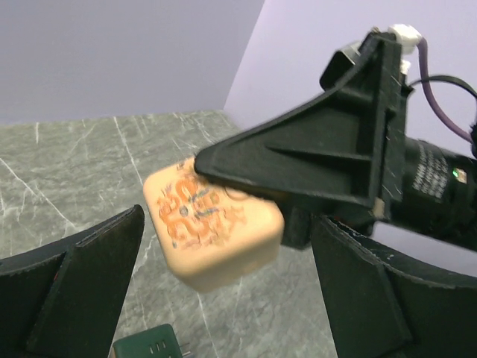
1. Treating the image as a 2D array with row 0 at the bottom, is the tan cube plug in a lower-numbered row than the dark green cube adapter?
no
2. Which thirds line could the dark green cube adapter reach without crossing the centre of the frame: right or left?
left
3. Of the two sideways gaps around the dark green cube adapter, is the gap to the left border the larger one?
no
